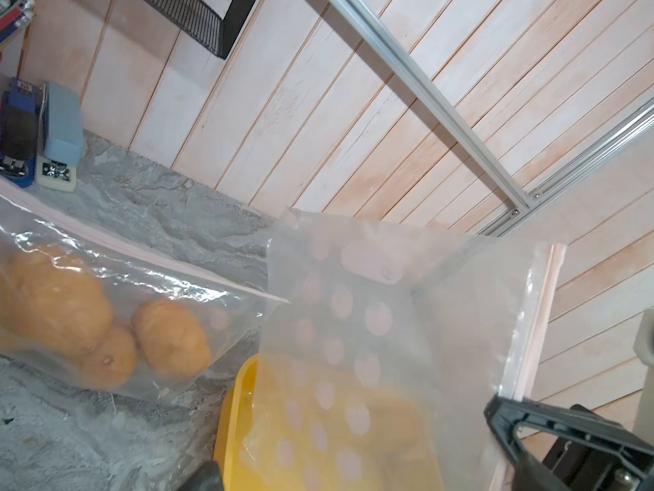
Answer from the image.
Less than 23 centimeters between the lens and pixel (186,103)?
no
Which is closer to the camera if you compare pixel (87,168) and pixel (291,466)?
pixel (291,466)
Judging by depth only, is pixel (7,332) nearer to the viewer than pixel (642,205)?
yes
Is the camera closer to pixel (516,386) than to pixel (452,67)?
yes
